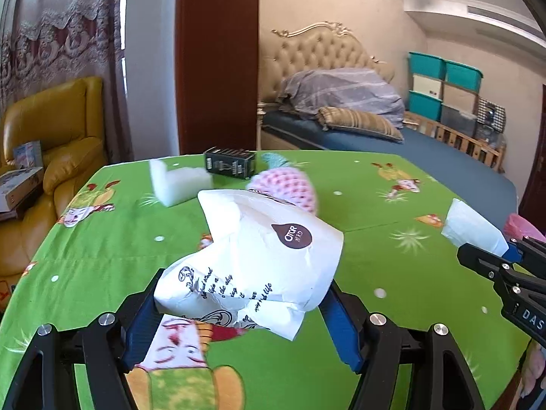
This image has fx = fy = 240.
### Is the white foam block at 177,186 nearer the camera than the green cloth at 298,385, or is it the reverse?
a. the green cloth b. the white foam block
a. the green cloth

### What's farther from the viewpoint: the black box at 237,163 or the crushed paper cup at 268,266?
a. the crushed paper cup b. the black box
b. the black box

